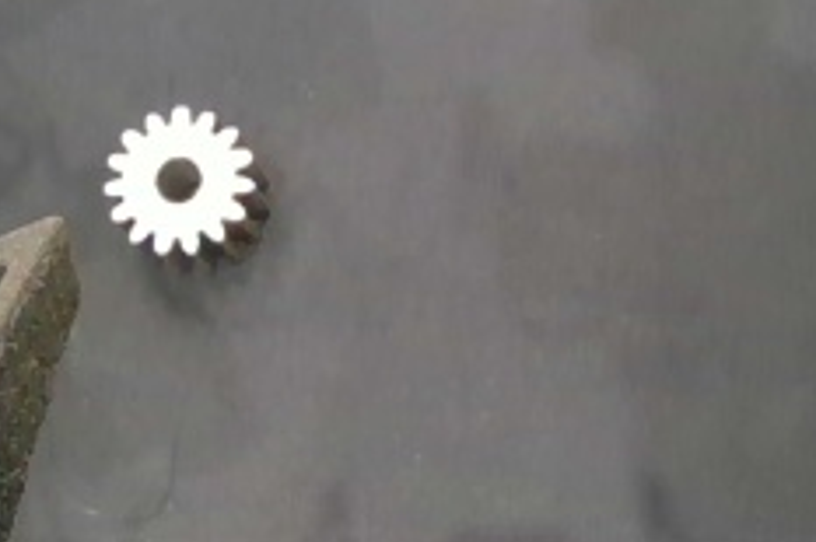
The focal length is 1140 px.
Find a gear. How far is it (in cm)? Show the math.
Location: (187, 183)
Edge pixels: (112, 214), (255, 166)
Span in pixels = √((255 - 112)² + (214 - 166)²) = 151 px
True span ≈ 5.0 cm
Depth = focal length × true span / span in pixels = 1140 × 5.0 / 151 = 37.7 cm
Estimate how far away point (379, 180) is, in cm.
40.0
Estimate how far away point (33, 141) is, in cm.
41.1
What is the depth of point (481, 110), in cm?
40.2
